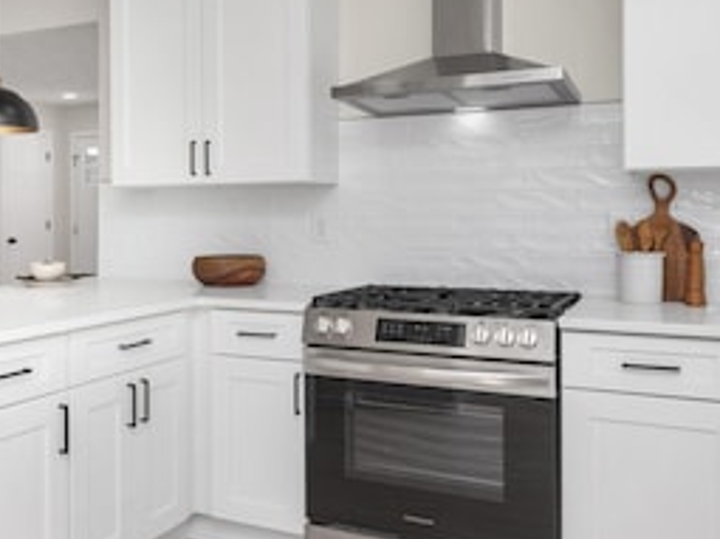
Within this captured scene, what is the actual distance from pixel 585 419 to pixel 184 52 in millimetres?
2088

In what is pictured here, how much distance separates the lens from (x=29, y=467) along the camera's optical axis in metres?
2.38

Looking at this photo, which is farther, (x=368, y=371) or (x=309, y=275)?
(x=309, y=275)

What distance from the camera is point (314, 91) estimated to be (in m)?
3.43

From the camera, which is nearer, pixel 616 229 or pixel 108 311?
pixel 108 311

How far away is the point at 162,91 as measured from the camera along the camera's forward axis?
3605 mm

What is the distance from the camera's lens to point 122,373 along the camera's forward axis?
9.20ft

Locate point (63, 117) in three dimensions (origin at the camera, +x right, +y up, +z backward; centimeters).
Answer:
(-309, 159, -863)

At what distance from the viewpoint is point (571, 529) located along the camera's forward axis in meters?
2.82

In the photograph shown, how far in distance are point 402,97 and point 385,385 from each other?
3.33ft

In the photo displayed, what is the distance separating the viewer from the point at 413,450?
2908 mm

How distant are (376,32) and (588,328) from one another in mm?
1588

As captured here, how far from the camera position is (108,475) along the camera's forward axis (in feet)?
9.06

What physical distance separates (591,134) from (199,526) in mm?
2089

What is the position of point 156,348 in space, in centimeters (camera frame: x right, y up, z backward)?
(-72, -27, -300)

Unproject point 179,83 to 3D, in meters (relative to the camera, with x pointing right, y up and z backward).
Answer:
(-0.77, 0.79, -3.57)

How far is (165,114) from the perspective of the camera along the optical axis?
3.61 m

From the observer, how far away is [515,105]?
11.0 feet

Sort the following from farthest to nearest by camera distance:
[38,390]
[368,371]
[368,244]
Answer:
1. [368,244]
2. [368,371]
3. [38,390]

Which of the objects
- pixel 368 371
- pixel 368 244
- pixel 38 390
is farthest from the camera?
pixel 368 244

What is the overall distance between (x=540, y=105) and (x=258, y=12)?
3.76 feet

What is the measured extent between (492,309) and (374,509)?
76cm
